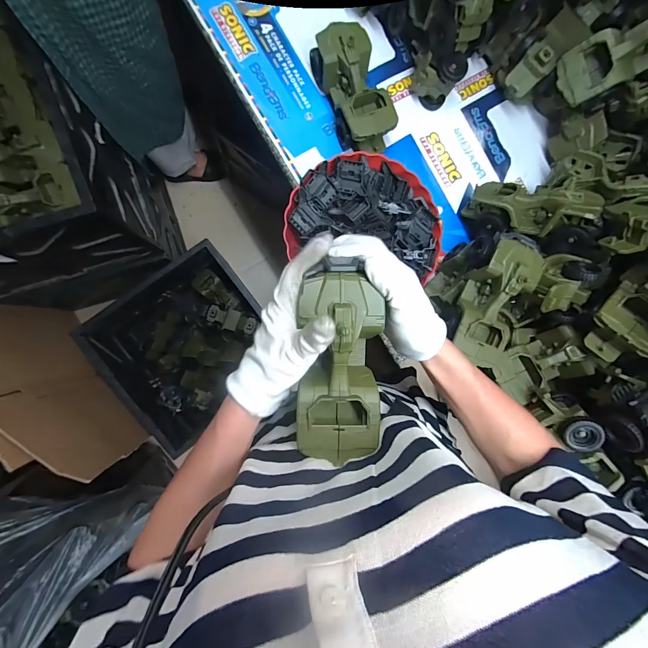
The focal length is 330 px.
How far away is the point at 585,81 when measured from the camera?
0.48 metres

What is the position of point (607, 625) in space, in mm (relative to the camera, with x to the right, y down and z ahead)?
(129, 138, 148)

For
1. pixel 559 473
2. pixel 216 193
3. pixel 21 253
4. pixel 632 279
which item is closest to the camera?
pixel 559 473

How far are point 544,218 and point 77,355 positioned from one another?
110.5 cm

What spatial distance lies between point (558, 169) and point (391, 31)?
14.25 inches

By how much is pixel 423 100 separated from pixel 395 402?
519mm

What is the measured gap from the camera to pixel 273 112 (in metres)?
0.54

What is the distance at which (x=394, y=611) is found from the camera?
0.16m

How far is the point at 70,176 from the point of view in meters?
0.56

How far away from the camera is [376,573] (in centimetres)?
17.6

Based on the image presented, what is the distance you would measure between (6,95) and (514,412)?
0.90 m

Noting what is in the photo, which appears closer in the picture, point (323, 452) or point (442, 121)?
point (323, 452)

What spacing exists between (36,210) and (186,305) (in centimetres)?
59.8

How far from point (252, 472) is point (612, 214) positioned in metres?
0.54

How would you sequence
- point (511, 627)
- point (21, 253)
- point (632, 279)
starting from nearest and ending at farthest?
point (511, 627) → point (632, 279) → point (21, 253)

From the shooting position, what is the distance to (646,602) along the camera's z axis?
166mm

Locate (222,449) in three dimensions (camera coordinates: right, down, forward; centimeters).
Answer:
(-9.6, 11.8, 30.8)

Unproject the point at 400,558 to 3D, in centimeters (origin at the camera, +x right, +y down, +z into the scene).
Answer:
(4.2, 12.9, 18.0)

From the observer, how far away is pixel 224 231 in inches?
49.37

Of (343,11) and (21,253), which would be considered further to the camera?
(21,253)

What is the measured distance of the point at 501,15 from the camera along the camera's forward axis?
46.0cm

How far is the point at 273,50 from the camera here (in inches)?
21.07

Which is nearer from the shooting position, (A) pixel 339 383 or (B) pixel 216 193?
(A) pixel 339 383
